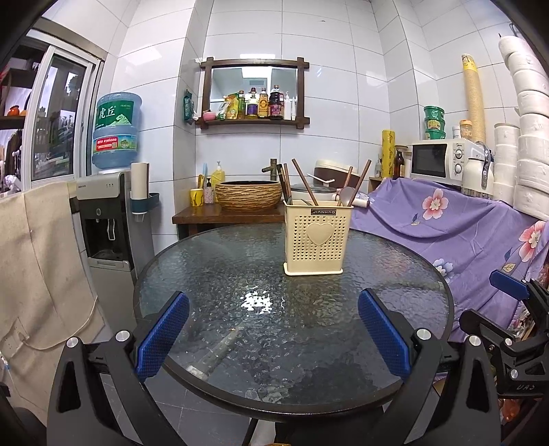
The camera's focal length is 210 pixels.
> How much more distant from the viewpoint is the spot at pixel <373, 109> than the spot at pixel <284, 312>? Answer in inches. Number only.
38.9
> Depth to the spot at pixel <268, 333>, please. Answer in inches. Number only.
11.4
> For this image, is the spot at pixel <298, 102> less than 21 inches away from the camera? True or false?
False
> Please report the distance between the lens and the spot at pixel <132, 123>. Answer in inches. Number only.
29.9
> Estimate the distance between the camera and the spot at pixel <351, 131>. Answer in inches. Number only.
54.3
